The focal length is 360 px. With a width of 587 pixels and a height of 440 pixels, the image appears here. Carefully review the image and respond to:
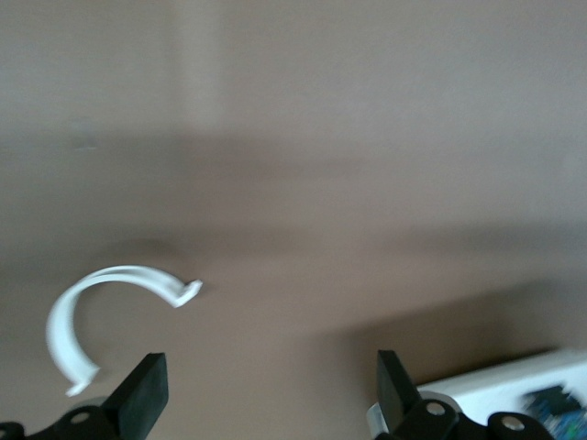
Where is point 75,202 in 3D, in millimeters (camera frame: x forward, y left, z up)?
(368, 231, 23)

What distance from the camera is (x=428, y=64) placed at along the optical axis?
349mm

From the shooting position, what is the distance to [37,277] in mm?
390

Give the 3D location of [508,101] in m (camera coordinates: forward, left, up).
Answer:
(0.364, -0.219, 0.127)

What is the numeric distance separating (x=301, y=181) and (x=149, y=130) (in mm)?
160

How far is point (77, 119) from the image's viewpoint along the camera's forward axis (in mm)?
345

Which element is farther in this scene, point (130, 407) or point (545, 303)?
point (545, 303)

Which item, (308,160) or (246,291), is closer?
(308,160)

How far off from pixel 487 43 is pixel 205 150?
0.299 metres

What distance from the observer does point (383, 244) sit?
0.402m

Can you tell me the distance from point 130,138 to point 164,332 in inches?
8.79

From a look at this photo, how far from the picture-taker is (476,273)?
41.9cm

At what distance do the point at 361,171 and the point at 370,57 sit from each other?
0.112 m

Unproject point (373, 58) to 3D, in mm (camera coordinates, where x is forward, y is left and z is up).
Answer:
(345, -75, 162)

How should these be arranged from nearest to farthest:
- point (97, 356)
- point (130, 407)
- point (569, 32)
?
1. point (130, 407)
2. point (569, 32)
3. point (97, 356)

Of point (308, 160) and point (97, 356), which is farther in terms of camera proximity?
point (97, 356)

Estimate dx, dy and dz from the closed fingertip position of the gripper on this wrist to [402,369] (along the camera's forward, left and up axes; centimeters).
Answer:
(-3.4, -4.9, 0.9)

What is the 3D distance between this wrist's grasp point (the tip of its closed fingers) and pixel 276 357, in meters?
0.292

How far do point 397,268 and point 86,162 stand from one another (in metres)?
0.353

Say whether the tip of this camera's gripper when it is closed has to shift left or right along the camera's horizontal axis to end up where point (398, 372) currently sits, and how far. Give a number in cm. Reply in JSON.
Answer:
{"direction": "right", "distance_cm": 4.7}

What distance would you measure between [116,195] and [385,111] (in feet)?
0.957

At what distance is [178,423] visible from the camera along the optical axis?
0.457 metres

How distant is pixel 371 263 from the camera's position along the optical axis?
0.408 m

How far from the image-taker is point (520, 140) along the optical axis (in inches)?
14.82

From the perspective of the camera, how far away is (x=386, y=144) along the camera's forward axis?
14.55 inches

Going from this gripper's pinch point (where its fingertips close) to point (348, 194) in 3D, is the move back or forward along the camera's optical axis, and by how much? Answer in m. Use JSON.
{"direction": "forward", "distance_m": 0.219}

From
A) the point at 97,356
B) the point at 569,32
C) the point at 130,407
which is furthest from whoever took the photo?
the point at 97,356
